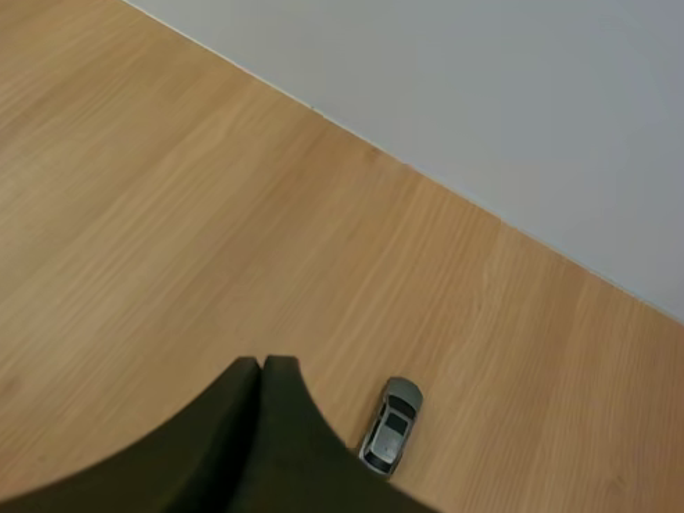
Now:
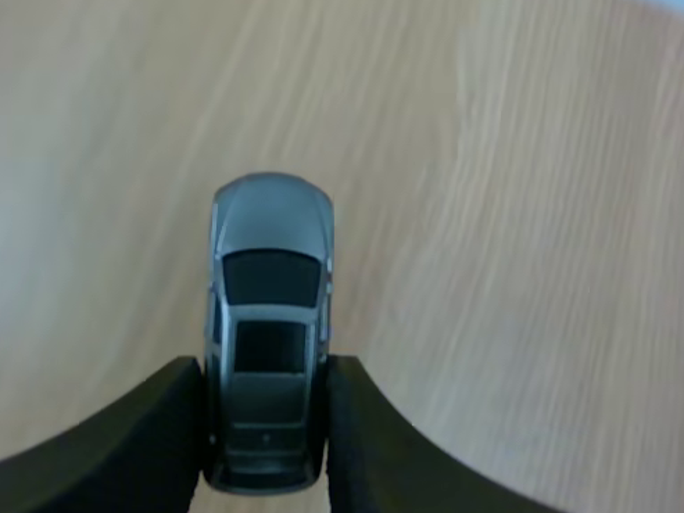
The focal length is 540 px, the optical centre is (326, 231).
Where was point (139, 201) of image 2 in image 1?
[339, 297]
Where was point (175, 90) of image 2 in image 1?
[359, 255]
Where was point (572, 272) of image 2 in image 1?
[530, 376]
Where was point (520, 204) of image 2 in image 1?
[508, 339]
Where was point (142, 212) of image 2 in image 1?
[340, 302]
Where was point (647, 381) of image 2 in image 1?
[563, 436]
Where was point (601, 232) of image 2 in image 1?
[545, 361]
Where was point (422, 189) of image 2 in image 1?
[462, 322]
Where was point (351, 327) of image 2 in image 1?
[425, 373]
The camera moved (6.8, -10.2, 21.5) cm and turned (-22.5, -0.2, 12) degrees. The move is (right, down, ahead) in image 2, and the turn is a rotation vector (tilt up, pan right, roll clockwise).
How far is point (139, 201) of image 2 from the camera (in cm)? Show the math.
Same point in image 1: (339, 297)
Lens distortion: small
Corrected for the turn = (339, 297) rotated by (22.5, 0.2, -12) degrees = (332, 78)
Parallax in x = 332 - 139 = 193 px
Pixels from centre = 332 - 326 = 6 px
Depth = (focal length * move right - pixels from centre * move ahead) / parallax = (540 * 6.8 - 6 * 21.5) / 193 = (3672 - 129) / 193 = 3543 / 193 = 18.4 cm
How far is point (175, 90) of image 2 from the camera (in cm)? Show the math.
Same point in image 1: (359, 255)
Lens distortion: small
Corrected for the turn = (359, 255) rotated by (22.5, 0.2, -12) degrees = (344, 28)
Parallax in x = 344 - 175 = 169 px
Pixels from centre = 344 - 326 = 18 px
Depth = (focal length * move right - pixels from centre * move ahead) / parallax = (540 * 6.8 - 18 * 21.5) / 169 = (3672 - 387) / 169 = 3285 / 169 = 19.4 cm
